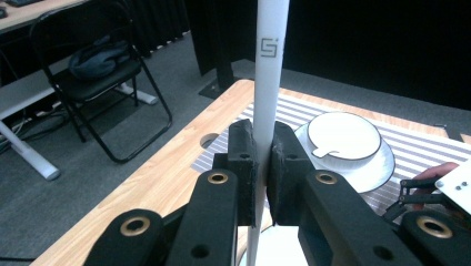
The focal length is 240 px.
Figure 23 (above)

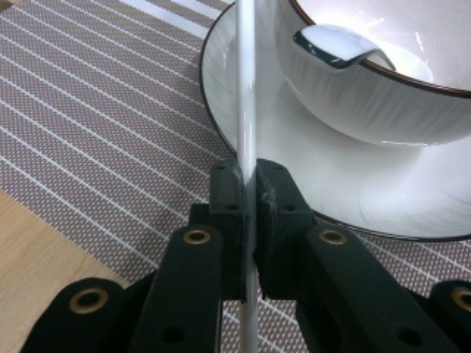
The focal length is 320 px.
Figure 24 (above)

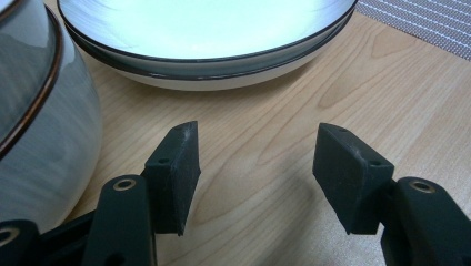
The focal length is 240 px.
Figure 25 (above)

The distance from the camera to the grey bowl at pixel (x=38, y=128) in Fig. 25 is 0.059 m.
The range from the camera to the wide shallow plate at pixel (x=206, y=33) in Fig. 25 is 0.157 m.
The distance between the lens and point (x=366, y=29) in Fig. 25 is 0.173 m.
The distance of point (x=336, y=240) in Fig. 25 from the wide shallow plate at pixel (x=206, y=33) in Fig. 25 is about 0.138 m.
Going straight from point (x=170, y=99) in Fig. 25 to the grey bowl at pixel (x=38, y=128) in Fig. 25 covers 0.086 m.
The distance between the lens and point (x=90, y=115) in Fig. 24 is 0.177 m.
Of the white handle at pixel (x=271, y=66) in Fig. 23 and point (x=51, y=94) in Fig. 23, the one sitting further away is point (x=51, y=94) in Fig. 23.
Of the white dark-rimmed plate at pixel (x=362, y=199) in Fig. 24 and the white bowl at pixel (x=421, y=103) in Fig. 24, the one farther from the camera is the white dark-rimmed plate.
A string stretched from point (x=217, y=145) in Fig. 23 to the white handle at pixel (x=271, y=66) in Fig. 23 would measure 0.445 m.
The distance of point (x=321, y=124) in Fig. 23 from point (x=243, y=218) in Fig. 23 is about 0.379 m.
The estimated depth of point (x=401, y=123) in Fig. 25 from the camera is 0.127 m.
